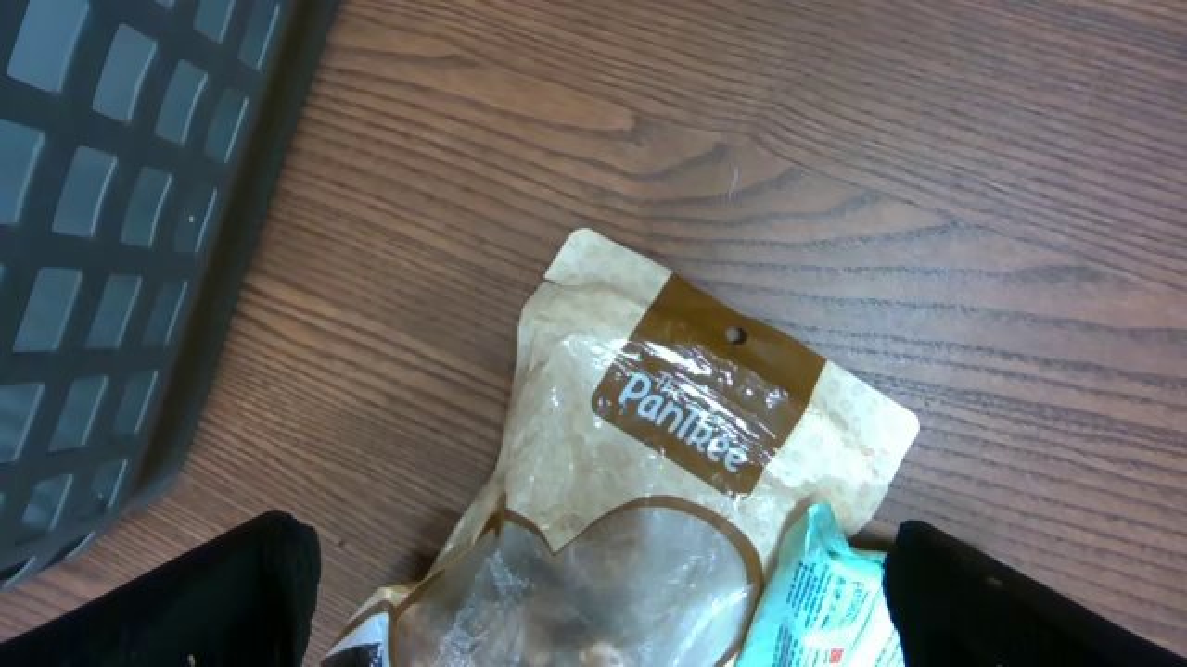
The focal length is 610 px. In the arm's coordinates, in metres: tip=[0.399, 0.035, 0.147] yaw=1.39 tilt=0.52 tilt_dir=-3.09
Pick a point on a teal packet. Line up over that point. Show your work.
Teal packet: at (822, 623)
Where the gripper would land: (638, 441)
Error right in the image ≈ 0.063 m
Error up in the image ≈ -0.060 m
Image right, in the arm's axes = (cos(yaw), sin(yaw)) = (cos(1.39), sin(1.39)) = (0.180, 0.984)
Image up, in the arm's axes = (-sin(yaw), cos(yaw)) = (-0.984, 0.180)
Move = error right × image right + error up × image up = 0.063 × (0.180, 0.984) + (-0.060) × (-0.984, 0.180) = (0.070, 0.051) m
Goal = tip + move = (0.399, 0.035) + (0.070, 0.051) = (0.469, 0.086) m
Distance to move = √(0.070² + 0.051²) = 0.087 m
Lined up already (within 0.02 m)? 0.087 ≥ 0.02, so no
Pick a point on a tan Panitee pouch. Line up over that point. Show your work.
Tan Panitee pouch: at (690, 427)
Where the gripper would land: (638, 441)
Error right in the image ≈ 0.018 m
Error up in the image ≈ 0.005 m
Image right, in the arm's axes = (cos(yaw), sin(yaw)) = (cos(1.39), sin(1.39)) = (0.180, 0.984)
Image up, in the arm's axes = (-sin(yaw), cos(yaw)) = (-0.984, 0.180)
Move = error right × image right + error up × image up = 0.018 × (0.180, 0.984) + 0.005 × (-0.984, 0.180) = (-0.002, 0.019) m
Goal = tip + move = (0.399, 0.035) + (-0.002, 0.019) = (0.397, 0.054) m
Distance to move = √((-0.002)² + 0.019²) = 0.019 m
Lined up already (within 0.02 m)? 0.019 < 0.02, so yes
